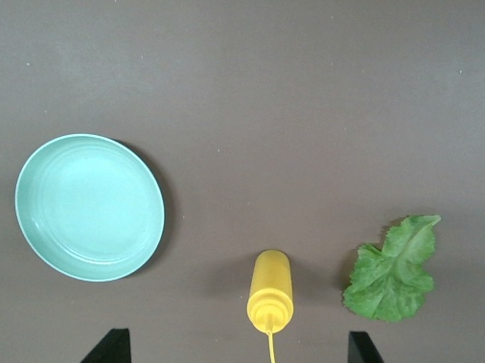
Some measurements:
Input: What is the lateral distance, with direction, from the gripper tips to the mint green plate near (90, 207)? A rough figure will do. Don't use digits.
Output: left twenty-two centimetres
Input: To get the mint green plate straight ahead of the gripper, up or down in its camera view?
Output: up
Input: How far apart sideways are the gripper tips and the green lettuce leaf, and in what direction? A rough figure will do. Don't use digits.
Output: right eighteen centimetres
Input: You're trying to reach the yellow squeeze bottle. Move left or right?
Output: right
